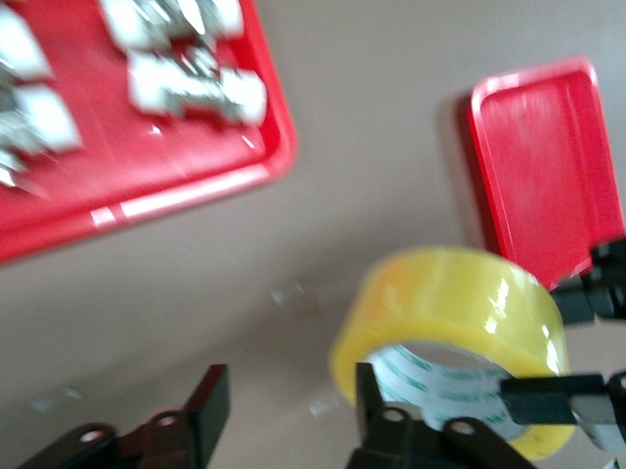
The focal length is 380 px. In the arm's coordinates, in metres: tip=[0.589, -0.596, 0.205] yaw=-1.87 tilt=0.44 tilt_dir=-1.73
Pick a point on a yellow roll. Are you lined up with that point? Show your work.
Yellow roll: pixel (468, 300)
Where the gripper would land: (210, 301)
Offset right in the image ≈ 0.109 m
Offset up in the image ≈ 0.024 m
Image right, in the arm's axes = (cos(yaw), sin(yaw)) = (cos(-1.87), sin(-1.87)) = (-0.295, -0.956)
Image up, in the arm's axes = (-sin(yaw), cos(yaw)) = (0.956, -0.295)
Move = offset right × image right + offset up × image up = 0.109 × (-0.295, -0.956) + 0.024 × (0.956, -0.295) = (-0.009, -0.111) m
Goal = tip + move = (0.589, -0.596) + (-0.009, -0.111) = (0.580, -0.707) m
Length of the move = √((-0.009)² + (-0.111)²) = 0.111 m
Lined up (within 0.02 m)? 0.111 ≥ 0.02, so no
